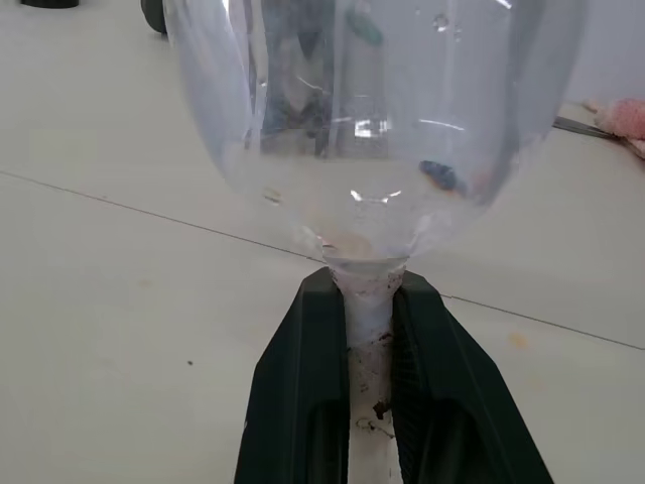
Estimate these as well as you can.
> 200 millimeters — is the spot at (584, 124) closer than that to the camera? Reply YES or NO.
NO
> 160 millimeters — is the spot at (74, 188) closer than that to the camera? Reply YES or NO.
NO
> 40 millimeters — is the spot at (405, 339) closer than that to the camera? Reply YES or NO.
NO
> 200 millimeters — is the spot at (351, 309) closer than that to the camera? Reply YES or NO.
YES
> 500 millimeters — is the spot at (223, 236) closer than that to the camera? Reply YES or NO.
YES
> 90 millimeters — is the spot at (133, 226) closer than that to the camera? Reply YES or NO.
NO
